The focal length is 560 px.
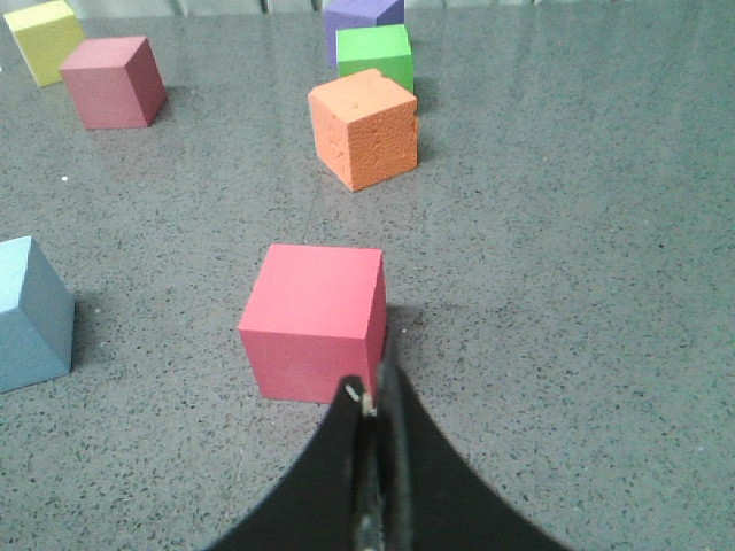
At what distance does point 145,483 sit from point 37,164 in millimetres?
339

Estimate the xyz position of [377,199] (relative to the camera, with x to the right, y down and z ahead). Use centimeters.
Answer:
(1.0, -4.8, 42.9)

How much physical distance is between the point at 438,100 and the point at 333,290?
30.9cm

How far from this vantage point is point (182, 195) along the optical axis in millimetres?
448

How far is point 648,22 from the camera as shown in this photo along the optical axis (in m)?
0.616

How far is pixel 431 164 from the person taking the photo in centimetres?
45.6

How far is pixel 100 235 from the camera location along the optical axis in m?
0.419

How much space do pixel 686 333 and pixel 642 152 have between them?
0.183 metres

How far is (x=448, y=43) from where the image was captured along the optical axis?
2.021ft

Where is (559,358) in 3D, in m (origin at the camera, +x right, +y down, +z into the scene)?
(0.108, 0.053, 0.314)

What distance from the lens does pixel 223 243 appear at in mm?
403

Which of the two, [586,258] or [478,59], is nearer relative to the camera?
[586,258]

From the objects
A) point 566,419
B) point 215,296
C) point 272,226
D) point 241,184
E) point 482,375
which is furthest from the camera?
point 241,184

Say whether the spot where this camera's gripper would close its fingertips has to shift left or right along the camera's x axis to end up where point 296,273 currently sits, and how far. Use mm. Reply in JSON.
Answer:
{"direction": "left", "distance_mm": 38}

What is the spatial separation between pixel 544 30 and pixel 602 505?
1.709ft

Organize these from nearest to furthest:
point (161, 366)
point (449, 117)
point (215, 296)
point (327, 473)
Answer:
point (327, 473)
point (161, 366)
point (215, 296)
point (449, 117)

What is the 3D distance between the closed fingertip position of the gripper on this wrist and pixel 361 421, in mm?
25

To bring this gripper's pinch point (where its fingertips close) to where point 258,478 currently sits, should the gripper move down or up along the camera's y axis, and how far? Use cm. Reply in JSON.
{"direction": "down", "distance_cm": 7.3}

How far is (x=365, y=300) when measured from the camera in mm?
274

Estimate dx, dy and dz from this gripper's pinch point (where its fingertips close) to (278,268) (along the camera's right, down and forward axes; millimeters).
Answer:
(-48, -29, 179)

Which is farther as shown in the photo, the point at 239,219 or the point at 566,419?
the point at 239,219

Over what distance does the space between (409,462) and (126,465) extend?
0.253 metres

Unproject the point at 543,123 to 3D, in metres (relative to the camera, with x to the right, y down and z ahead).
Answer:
(0.154, -0.119, 0.487)

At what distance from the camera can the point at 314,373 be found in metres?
0.284

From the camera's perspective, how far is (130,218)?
0.431 meters

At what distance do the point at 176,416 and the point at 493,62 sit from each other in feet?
1.495

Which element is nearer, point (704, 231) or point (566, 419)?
point (566, 419)
